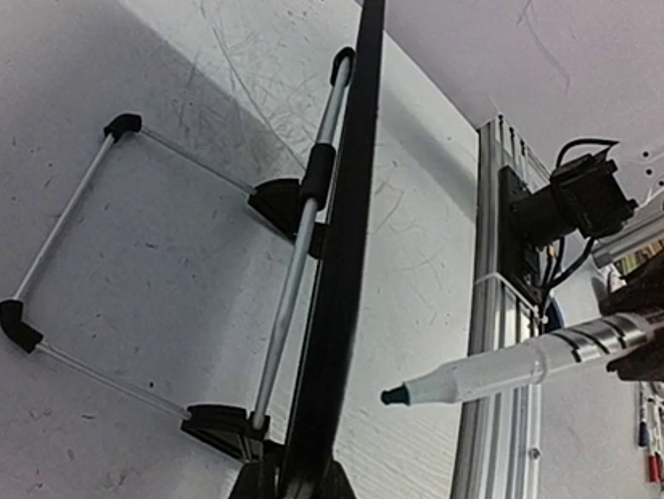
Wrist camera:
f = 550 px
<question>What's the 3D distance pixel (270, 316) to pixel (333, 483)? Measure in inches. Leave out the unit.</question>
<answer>9.8</answer>
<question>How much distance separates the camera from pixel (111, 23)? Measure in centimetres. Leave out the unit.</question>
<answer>33.1</answer>
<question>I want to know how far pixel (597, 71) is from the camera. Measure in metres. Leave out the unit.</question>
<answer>0.654</answer>
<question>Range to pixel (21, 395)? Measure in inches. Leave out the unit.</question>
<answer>8.1</answer>
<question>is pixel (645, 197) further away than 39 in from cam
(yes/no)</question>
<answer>no</answer>
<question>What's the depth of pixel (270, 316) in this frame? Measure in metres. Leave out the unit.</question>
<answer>0.330</answer>
